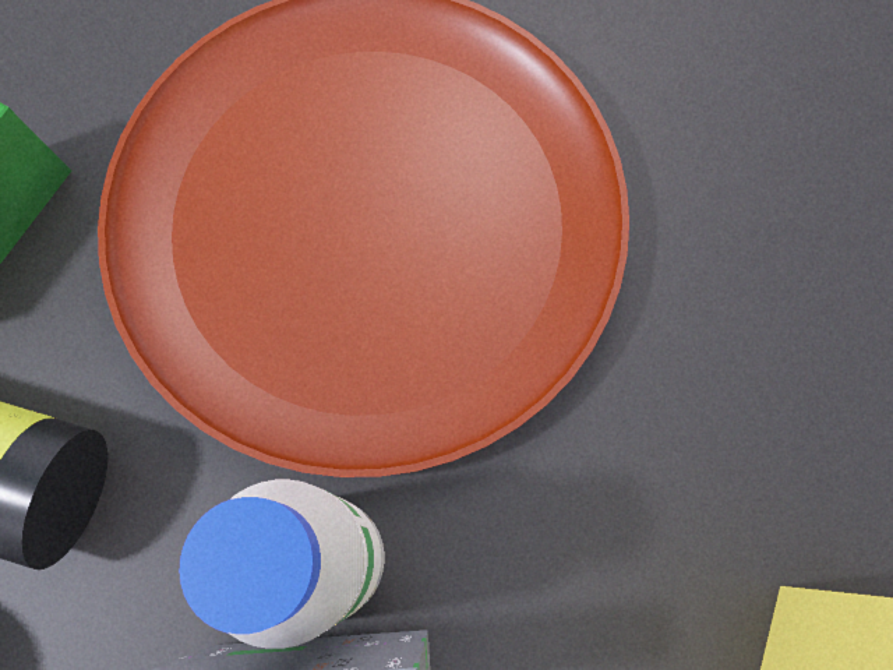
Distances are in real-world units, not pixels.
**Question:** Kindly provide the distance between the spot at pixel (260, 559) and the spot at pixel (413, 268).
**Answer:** 0.162 m

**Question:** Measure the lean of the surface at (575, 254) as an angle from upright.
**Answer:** 69°

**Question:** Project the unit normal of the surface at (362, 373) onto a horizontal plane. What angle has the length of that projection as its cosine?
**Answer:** 90°

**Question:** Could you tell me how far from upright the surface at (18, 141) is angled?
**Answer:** 0°

